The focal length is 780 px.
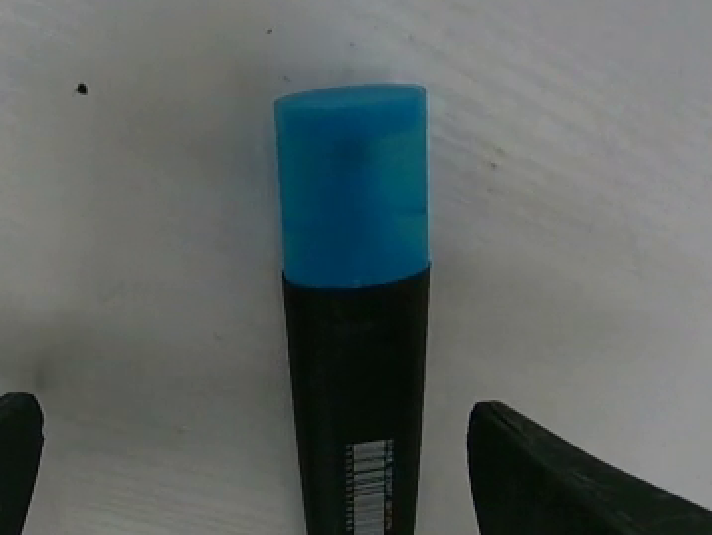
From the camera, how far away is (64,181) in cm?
13.4

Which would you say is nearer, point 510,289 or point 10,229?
point 10,229

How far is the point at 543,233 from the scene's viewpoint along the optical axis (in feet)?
0.53

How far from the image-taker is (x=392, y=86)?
0.449ft

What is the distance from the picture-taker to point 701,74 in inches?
6.18

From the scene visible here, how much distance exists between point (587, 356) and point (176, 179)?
0.10 m

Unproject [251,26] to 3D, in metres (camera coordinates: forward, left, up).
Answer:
(0.133, 0.018, 0.040)

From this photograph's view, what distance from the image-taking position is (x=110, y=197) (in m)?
0.14

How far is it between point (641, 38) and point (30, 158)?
0.369ft

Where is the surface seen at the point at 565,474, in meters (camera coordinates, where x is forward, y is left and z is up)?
(0.104, -0.028, -0.027)

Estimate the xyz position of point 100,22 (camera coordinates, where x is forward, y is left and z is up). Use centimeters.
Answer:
(12.6, 4.2, 4.0)

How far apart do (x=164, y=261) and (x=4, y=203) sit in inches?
1.17

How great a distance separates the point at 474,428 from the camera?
0.484ft

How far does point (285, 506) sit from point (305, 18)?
0.10m

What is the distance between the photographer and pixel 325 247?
5.29 inches

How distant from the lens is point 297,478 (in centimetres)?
16.9

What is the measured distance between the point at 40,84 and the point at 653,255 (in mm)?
125

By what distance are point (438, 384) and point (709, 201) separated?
0.219 ft

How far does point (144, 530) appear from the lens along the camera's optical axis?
164 millimetres

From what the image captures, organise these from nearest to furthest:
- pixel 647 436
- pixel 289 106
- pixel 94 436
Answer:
pixel 289 106
pixel 94 436
pixel 647 436

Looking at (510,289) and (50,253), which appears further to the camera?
(510,289)

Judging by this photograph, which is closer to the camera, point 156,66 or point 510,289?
point 156,66

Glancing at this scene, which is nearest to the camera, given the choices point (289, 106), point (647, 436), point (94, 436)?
point (289, 106)
